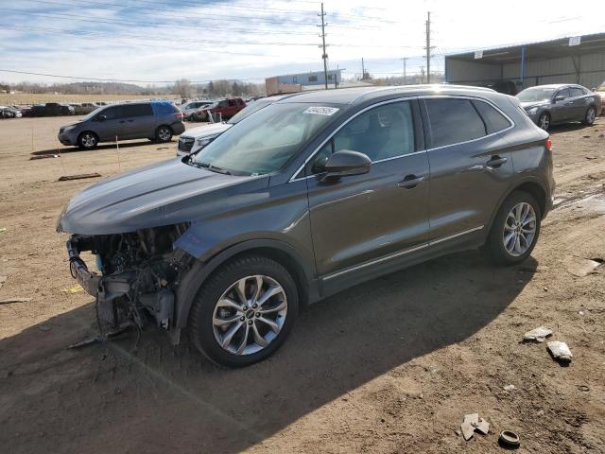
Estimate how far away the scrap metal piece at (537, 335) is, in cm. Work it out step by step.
Opposite edges: (524, 334), (552, 334)
Actual size ≈ 21.2 cm
Size in the image = 552 − 524 = 28 px
Focal length ≈ 500 px
Distance from the camera = focal length × actual size ÷ size in the image = 500 × 21.2 ÷ 28 = 378.6 cm
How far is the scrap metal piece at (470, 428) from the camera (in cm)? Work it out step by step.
Opposite edges: (475, 413), (466, 440)
Actual size ≈ 16.2 cm
Size in the image = √((475 − 466)² + (440 − 413)²) = 28 px
Distance from the camera = focal length × actual size ÷ size in the image = 500 × 16.2 ÷ 28 = 289.3 cm
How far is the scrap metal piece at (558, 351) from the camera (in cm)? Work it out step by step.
Opposite edges: (548, 351), (570, 351)
Actual size ≈ 15.8 cm
Size in the image = 570 − 548 = 22 px
Distance from the camera = focal length × actual size ÷ size in the image = 500 × 15.8 ÷ 22 = 359.1 cm
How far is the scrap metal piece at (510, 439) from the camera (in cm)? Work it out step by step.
Opposite edges: (497, 439), (519, 439)
Actual size ≈ 11.7 cm
Size in the image = 519 − 497 = 22 px
Distance from the camera = focal length × actual size ÷ size in the image = 500 × 11.7 ÷ 22 = 265.9 cm
